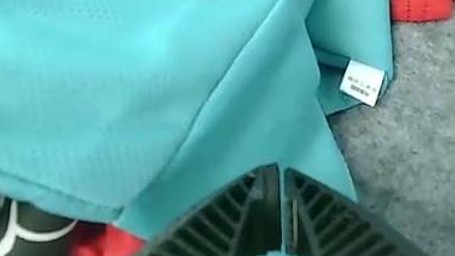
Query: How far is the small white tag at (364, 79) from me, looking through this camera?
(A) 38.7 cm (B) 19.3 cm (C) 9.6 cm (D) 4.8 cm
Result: (B) 19.3 cm
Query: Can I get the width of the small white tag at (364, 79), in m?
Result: 0.013 m
